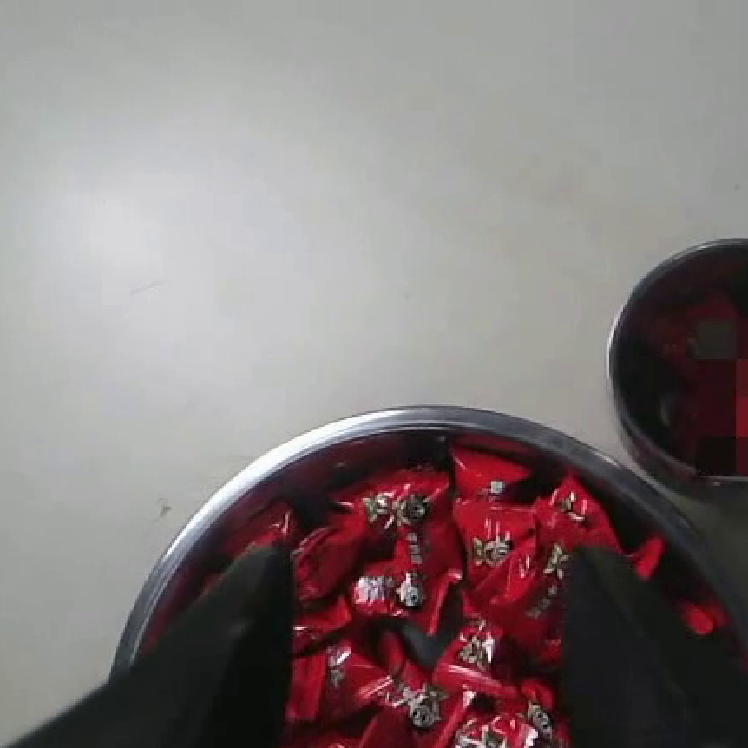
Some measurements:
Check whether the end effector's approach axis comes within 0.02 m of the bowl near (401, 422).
no
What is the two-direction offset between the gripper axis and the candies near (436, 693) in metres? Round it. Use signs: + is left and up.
(0.00, -0.13)
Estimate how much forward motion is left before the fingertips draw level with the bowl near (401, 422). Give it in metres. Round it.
0.17
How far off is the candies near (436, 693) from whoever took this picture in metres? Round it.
0.29
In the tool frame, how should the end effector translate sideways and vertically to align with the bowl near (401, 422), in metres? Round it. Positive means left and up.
(0.01, -0.04)
